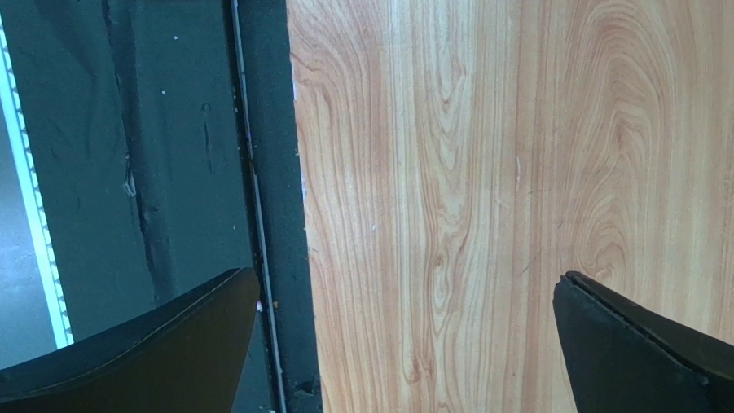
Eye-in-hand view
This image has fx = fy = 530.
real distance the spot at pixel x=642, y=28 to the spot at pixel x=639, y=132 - 0.05 m
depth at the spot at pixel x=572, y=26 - 0.26 m
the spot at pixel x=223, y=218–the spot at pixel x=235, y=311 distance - 0.17 m
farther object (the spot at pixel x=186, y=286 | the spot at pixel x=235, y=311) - The spot at pixel x=186, y=286
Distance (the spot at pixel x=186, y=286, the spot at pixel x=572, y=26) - 0.25 m
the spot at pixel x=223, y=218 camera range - 0.30 m
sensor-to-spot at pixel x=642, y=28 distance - 0.26 m
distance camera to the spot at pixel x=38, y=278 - 0.32 m
